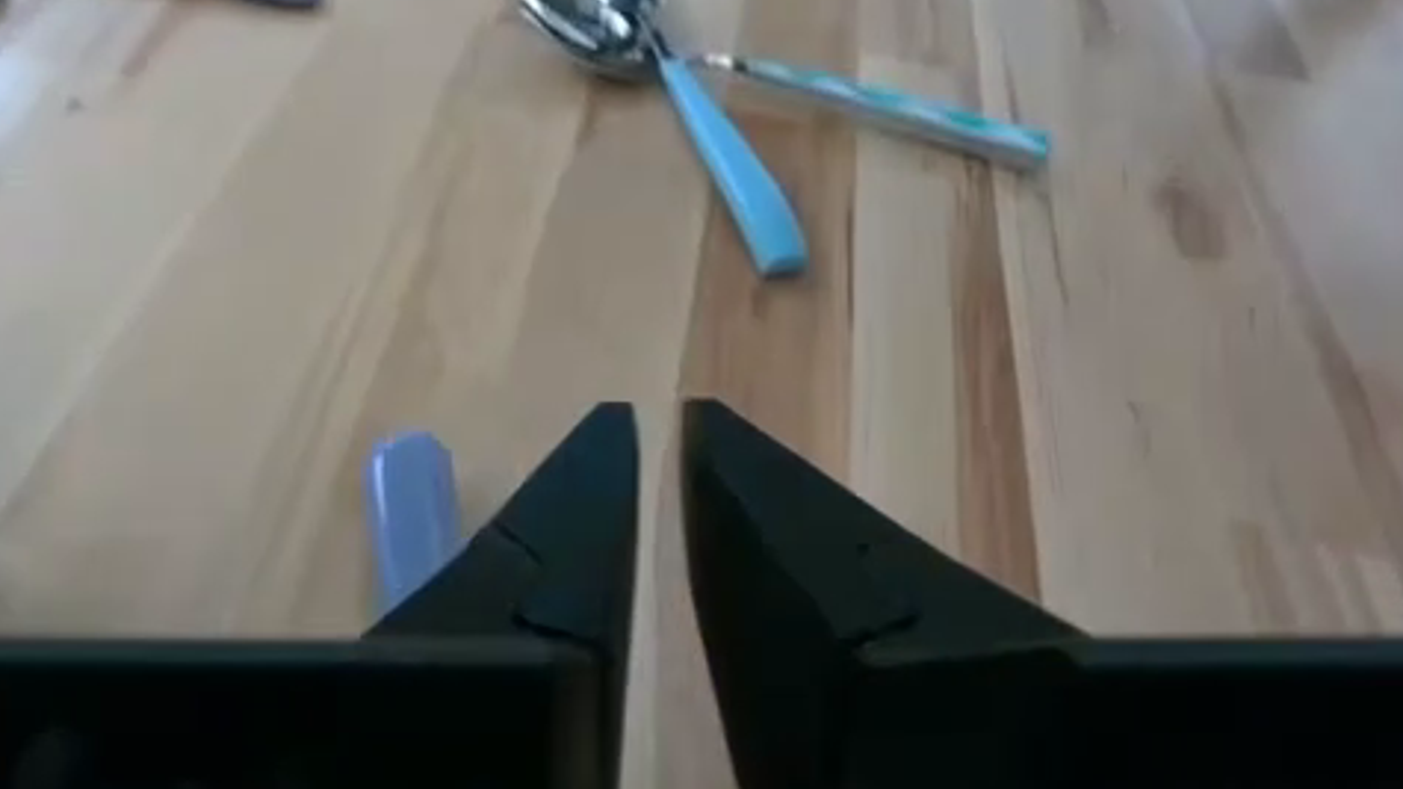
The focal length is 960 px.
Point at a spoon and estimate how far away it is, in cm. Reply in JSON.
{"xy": [568, 16], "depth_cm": 31.6}
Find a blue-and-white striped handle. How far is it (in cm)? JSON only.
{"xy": [949, 125], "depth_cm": 31.2}
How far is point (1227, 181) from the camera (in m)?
0.318
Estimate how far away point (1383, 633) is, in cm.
21.4
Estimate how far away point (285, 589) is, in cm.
19.4
